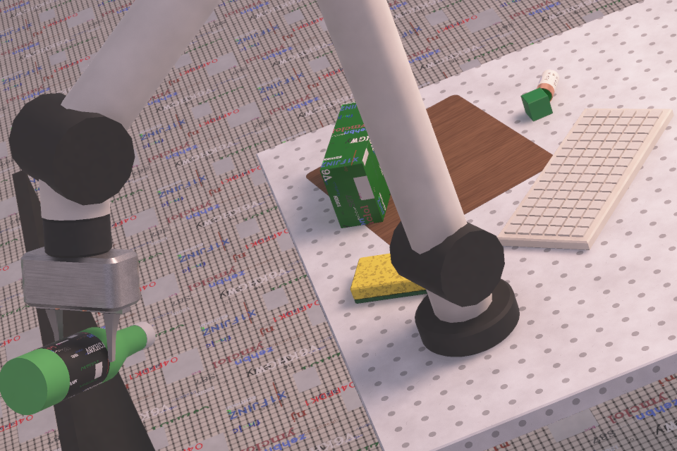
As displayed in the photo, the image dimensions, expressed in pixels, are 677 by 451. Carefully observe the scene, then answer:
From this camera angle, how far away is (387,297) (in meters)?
2.505

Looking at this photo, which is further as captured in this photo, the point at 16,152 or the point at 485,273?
the point at 485,273

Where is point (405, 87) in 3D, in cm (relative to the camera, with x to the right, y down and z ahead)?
(7.4, -15.4, 219.5)

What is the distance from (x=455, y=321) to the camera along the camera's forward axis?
2.359 m

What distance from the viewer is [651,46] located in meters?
2.833

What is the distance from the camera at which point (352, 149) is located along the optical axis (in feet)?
8.699

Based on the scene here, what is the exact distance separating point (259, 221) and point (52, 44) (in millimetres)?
1440

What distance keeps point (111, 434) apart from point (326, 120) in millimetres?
2265

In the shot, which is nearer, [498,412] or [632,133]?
[498,412]

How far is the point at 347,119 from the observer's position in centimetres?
272.4

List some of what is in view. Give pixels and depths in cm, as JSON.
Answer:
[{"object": "keyboard", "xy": [585, 179], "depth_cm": 256.5}, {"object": "box", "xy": [354, 172], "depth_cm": 262.4}]

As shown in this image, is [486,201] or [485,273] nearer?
[485,273]

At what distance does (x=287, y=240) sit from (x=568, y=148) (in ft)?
5.983

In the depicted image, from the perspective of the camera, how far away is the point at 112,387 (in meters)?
2.882

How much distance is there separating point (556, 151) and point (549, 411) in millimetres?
515

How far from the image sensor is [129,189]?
4.835 m

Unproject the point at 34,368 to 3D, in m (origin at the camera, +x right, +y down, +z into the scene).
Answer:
(-0.307, 0.145, 1.994)

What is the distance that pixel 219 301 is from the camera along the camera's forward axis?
429.1cm
